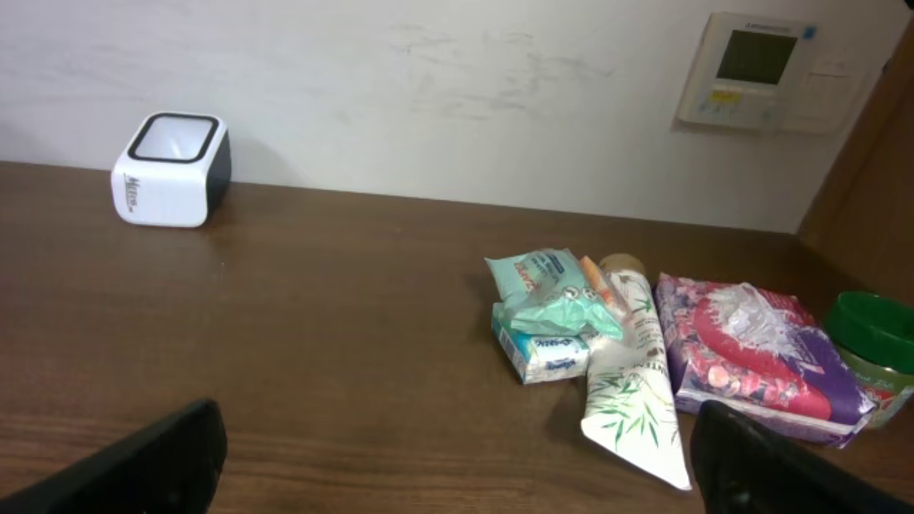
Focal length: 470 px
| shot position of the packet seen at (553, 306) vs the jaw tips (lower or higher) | higher |
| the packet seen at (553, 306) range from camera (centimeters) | 34 |
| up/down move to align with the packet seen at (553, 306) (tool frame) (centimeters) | 10 down |
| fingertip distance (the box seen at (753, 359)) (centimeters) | 30 |
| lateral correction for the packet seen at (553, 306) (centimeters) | 7 to the right |
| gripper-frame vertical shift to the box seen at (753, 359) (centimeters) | 12 down |
